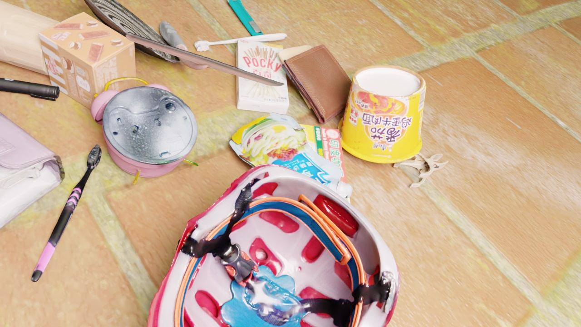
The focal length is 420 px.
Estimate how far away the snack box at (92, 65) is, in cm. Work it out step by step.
Edges: (51, 84), (123, 36)
Physical size ~ 12.3 cm
Apparent size = sqrt((123 - 51)**2 + (84 - 36)**2) = 87 px
Distance from the camera = focal length * physical size / apparent size = 420 * 12.3 / 87 = 59.4 cm
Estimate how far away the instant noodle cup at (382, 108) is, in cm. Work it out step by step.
Edges: (382, 65), (382, 163)
Physical size ~ 15.4 cm
Apparent size = 163 - 65 = 98 px
Distance from the camera = focal length * physical size / apparent size = 420 * 15.4 / 98 = 66.0 cm
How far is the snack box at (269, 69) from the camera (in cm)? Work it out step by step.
Edges: (262, 42), (262, 112)
Physical size ~ 12.2 cm
Apparent size = 112 - 42 = 70 px
Distance from the camera = focal length * physical size / apparent size = 420 * 12.2 / 70 = 73.2 cm
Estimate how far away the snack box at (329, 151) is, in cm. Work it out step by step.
Edges: (300, 124), (346, 175)
Physical size ~ 10.3 cm
Apparent size = sqrt((346 - 300)**2 + (175 - 124)**2) = 69 px
Distance from the camera = focal length * physical size / apparent size = 420 * 10.3 / 69 = 62.7 cm
